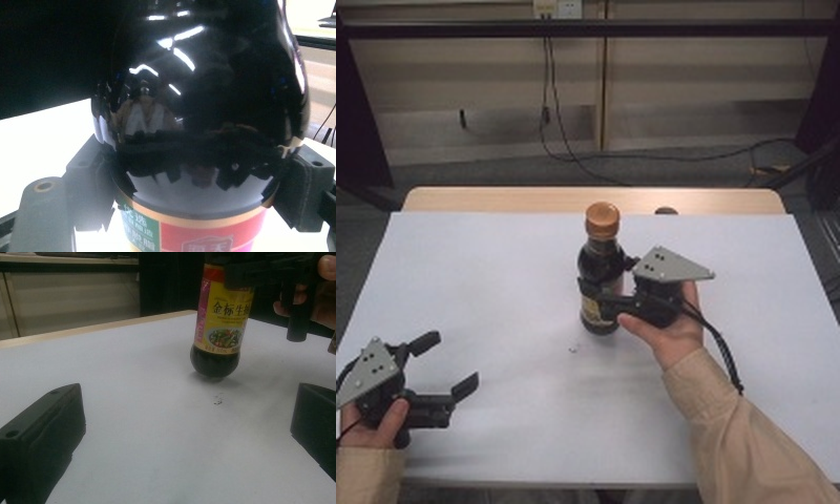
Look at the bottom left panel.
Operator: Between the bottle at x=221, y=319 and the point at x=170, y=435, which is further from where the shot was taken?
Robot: Probably the bottle at x=221, y=319.
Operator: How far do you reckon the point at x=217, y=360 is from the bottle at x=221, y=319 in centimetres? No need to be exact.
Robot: That's roughly 5 centimetres.
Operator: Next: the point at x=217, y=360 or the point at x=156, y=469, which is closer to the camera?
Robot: That's the point at x=156, y=469.
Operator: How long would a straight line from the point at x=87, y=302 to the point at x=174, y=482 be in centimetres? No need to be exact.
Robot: Approximately 163 centimetres.
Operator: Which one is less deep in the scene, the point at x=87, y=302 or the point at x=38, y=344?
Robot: The point at x=38, y=344 is closer.
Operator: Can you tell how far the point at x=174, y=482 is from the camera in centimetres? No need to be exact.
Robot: 18 centimetres from the camera.
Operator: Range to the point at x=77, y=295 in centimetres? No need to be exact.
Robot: The camera is 151 centimetres from the point at x=77, y=295.
